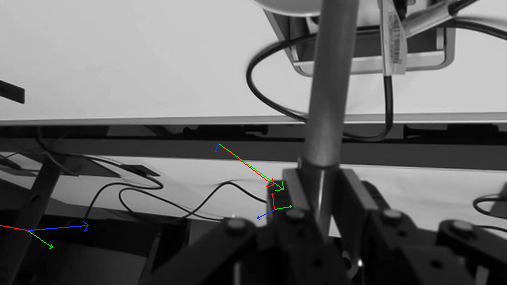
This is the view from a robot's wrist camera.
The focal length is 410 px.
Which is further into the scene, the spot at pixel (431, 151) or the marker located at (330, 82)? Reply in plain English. Between the spot at pixel (431, 151) and the marker located at (330, 82), the object deeper in the scene is the spot at pixel (431, 151).
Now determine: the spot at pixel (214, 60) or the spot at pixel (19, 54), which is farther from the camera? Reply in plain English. Ranking the spot at pixel (214, 60) and the spot at pixel (19, 54) by depth, the farther comes out as the spot at pixel (19, 54).
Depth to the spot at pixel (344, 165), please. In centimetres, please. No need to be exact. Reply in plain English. The distance between the lens and the spot at pixel (344, 165) is 70 centimetres.
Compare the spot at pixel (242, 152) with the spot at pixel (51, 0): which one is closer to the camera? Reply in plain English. For the spot at pixel (242, 152) versus the spot at pixel (51, 0), closer to the camera is the spot at pixel (51, 0).
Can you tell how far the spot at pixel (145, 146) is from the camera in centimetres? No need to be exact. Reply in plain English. From the viewpoint of this photo, the spot at pixel (145, 146) is 89 centimetres away.
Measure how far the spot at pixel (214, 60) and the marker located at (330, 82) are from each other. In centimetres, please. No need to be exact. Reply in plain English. The distance from the spot at pixel (214, 60) to the marker located at (330, 82) is 36 centimetres.
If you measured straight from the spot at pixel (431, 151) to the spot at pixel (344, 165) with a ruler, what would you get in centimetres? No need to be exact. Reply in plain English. The spot at pixel (431, 151) and the spot at pixel (344, 165) sit about 14 centimetres from each other.
